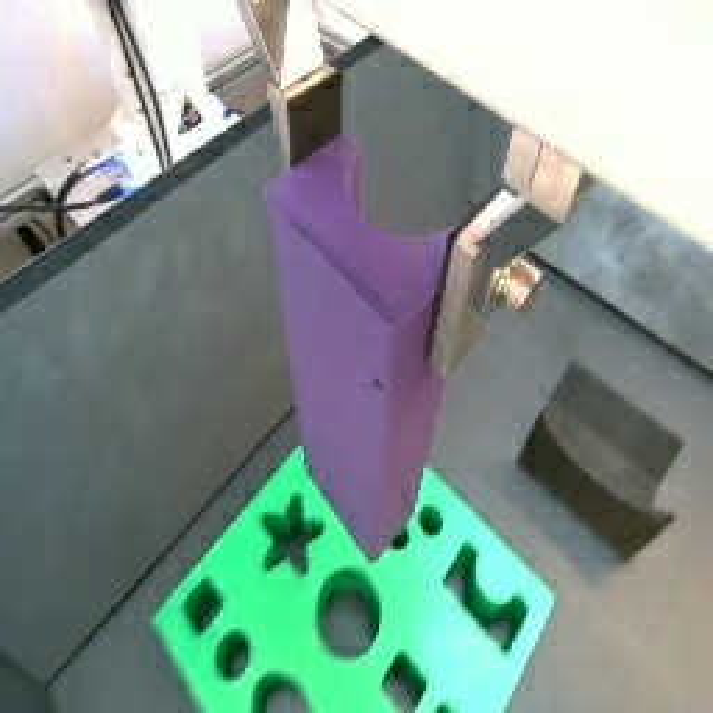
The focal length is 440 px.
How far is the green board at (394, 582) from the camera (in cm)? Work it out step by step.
Physical size ~ 29.0 cm
Opposite edges: (185, 582), (538, 582)
Apparent size = 538 - 185 = 353 px
Depth = focal length * physical size / apparent size = 440 * 29.0 / 353 = 36.1 cm
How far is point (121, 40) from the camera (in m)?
0.475
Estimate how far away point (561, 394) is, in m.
0.482
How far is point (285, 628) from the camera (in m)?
0.339
